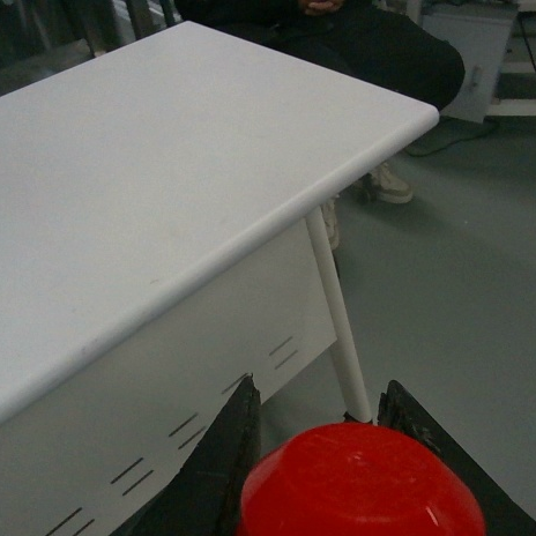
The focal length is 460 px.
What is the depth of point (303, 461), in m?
0.067
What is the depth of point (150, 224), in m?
0.423
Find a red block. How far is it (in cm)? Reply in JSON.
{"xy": [357, 492], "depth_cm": 6.1}
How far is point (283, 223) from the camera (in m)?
0.415
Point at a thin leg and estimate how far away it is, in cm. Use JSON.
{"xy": [339, 324], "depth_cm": 81.5}
